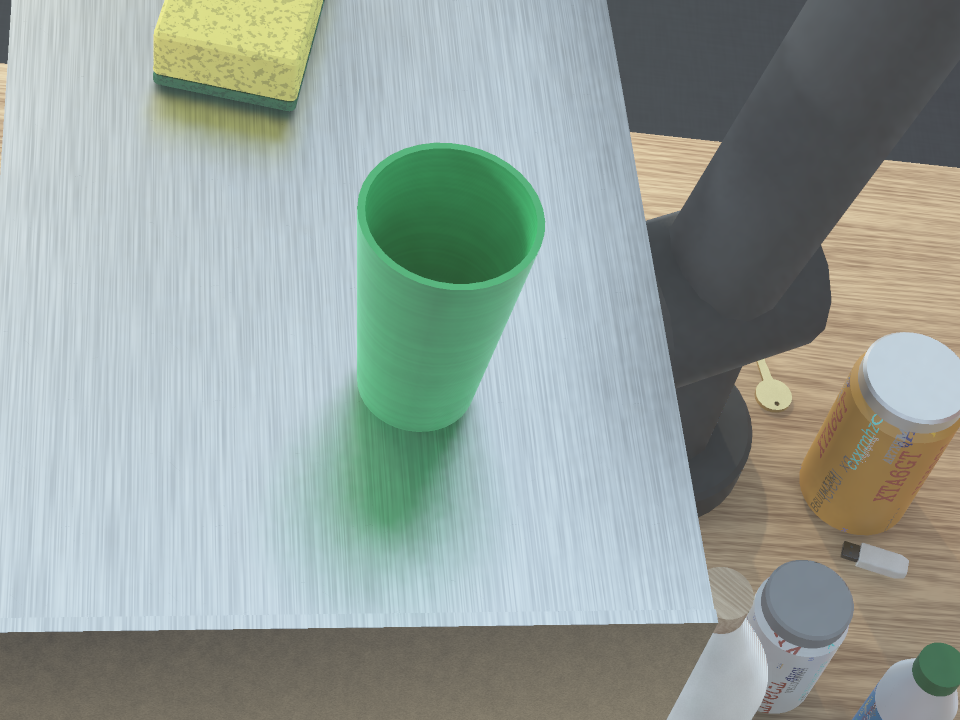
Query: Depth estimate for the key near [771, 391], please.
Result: ~4.7 ft
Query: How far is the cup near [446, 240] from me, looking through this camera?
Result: ~2.6 ft
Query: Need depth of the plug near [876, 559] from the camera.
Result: ~4.5 ft
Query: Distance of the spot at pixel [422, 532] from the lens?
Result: ~2.6 ft
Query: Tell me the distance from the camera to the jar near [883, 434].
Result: ~4.2 ft
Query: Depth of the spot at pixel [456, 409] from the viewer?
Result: ~2.7 ft
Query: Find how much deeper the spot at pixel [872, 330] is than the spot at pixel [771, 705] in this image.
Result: ~0.7 ft
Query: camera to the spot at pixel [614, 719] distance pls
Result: ~2.8 ft
